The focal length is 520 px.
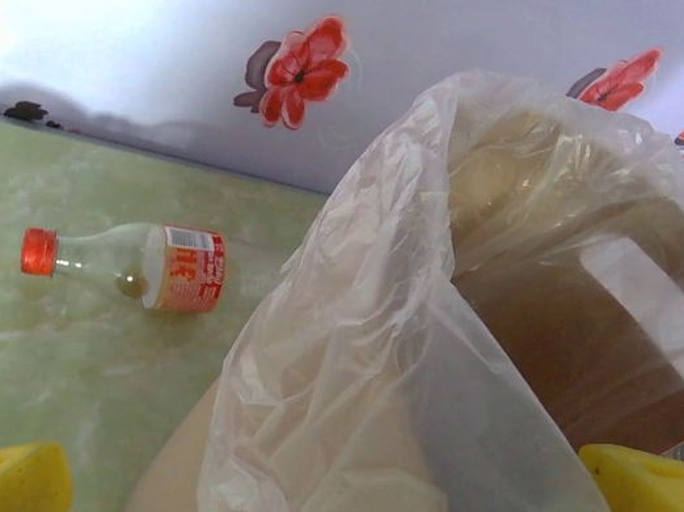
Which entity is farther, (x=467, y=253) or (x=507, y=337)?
(x=507, y=337)

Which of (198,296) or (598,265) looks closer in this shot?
(598,265)

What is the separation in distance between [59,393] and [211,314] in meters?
0.126

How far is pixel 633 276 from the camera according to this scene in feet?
0.769

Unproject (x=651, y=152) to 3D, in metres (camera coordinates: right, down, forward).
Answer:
(0.121, -0.040, 0.209)

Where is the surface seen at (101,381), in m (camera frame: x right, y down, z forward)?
(-0.160, 0.084, 0.329)

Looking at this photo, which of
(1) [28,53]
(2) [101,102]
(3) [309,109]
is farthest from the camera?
(3) [309,109]

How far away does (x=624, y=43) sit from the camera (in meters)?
0.517

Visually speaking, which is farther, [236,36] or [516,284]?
[236,36]

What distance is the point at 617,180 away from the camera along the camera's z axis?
210 mm

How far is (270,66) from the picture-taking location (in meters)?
0.447

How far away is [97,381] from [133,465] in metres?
0.060

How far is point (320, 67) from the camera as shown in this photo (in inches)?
18.12

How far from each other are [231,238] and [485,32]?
0.957 feet

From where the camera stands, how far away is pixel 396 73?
48.6 cm

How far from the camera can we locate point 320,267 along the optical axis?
4.12 inches

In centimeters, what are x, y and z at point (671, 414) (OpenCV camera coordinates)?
(15.0, 7.3, 23.9)

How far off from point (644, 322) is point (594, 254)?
3.9 centimetres

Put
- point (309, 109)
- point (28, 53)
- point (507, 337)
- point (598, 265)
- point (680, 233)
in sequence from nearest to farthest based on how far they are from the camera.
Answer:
point (680, 233) → point (598, 265) → point (507, 337) → point (28, 53) → point (309, 109)

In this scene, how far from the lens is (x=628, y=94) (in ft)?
1.897

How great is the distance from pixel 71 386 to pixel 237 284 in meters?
0.157

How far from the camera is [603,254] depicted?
237 mm

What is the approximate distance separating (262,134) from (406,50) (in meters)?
0.154
